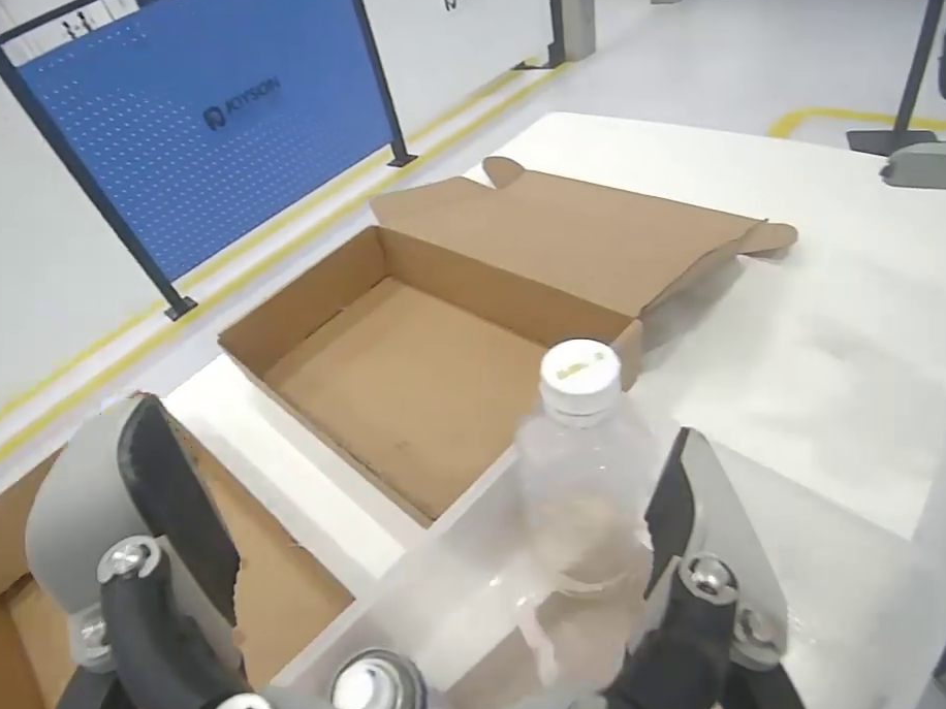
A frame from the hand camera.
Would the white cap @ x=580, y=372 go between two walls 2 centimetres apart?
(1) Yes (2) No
2
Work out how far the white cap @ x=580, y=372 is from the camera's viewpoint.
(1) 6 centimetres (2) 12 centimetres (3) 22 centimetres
3
